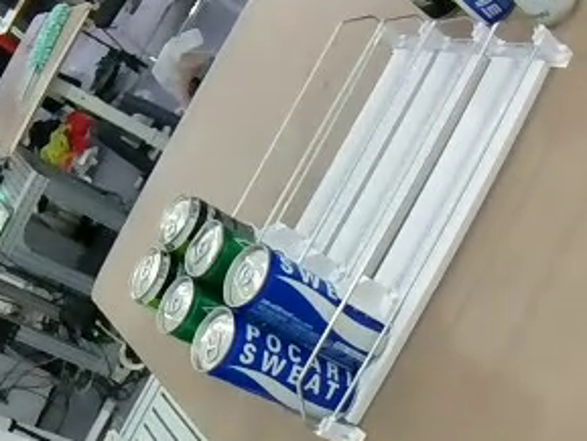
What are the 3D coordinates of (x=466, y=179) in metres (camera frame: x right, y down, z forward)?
(0.146, -0.037, 0.613)

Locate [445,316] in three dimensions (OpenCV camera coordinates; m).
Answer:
(0.121, 0.073, 0.569)

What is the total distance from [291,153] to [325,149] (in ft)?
0.223

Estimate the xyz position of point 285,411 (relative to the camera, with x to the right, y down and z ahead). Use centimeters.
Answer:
(-0.6, 17.5, 66.2)

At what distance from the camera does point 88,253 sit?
3.125 m

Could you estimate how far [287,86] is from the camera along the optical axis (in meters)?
0.950

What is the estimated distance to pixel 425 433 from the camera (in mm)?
529

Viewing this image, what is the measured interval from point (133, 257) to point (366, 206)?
1.677 feet

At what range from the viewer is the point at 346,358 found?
1.891 ft

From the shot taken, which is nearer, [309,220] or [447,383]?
[447,383]

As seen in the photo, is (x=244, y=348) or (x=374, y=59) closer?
(x=244, y=348)

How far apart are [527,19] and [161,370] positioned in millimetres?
573

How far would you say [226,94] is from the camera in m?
1.094

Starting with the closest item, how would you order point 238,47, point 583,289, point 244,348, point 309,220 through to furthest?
point 583,289 < point 244,348 < point 309,220 < point 238,47

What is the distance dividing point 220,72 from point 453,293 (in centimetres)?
69.2

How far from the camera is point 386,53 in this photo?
2.636 feet

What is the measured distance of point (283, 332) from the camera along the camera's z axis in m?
0.548

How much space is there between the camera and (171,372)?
0.850 m

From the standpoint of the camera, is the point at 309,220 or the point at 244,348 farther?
the point at 309,220

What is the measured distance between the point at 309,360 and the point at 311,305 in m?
0.041

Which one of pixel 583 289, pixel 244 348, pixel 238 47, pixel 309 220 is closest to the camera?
pixel 583 289

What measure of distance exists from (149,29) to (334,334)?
12.892 ft

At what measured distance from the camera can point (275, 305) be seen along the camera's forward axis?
53.5 centimetres
